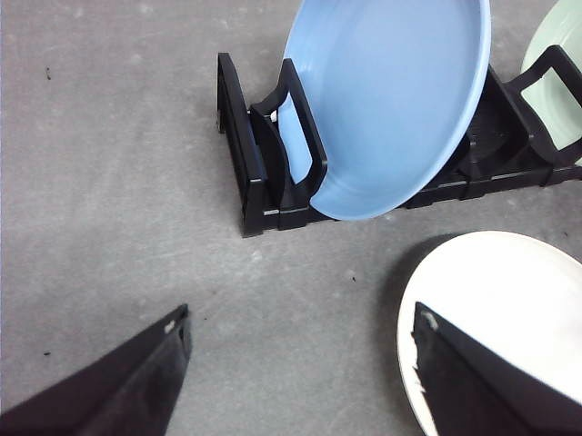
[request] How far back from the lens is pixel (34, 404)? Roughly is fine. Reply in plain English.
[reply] Pixel (34, 404) lies at roughly 0.07 m from the camera.
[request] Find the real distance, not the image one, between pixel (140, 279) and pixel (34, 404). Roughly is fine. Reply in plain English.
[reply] The distance separating pixel (140, 279) and pixel (34, 404) is roughly 0.24 m.
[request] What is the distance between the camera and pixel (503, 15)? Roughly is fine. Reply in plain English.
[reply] The camera is separated from pixel (503, 15) by 0.54 m.
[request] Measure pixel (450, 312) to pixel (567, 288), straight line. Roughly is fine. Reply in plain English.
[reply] From pixel (450, 312) to pixel (567, 288) it is 0.11 m.
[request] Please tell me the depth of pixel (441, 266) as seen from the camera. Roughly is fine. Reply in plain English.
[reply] Relative to the camera, pixel (441, 266) sits at a depth of 0.33 m.
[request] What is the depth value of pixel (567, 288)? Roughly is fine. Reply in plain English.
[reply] The camera sees pixel (567, 288) at a depth of 0.35 m.
